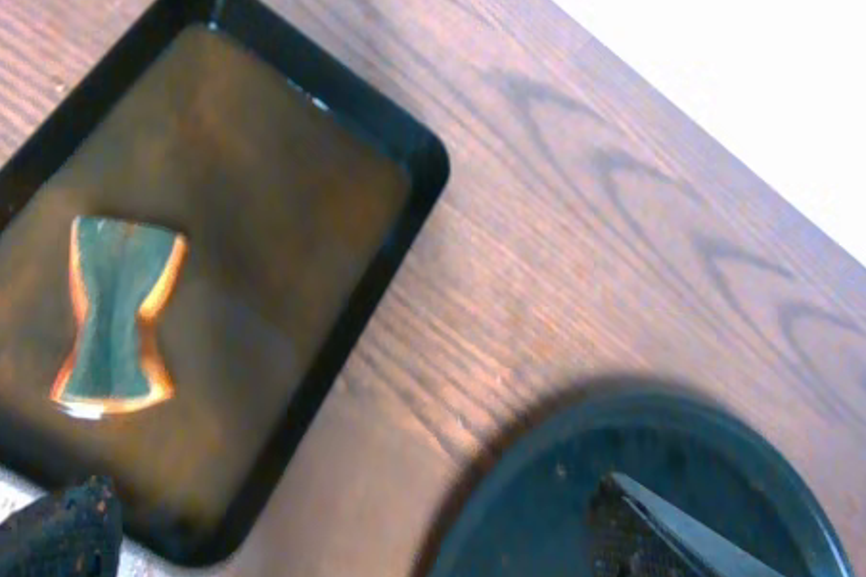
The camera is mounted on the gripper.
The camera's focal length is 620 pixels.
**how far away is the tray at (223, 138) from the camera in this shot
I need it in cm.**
36.2 cm

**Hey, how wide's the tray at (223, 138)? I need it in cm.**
19.4 cm

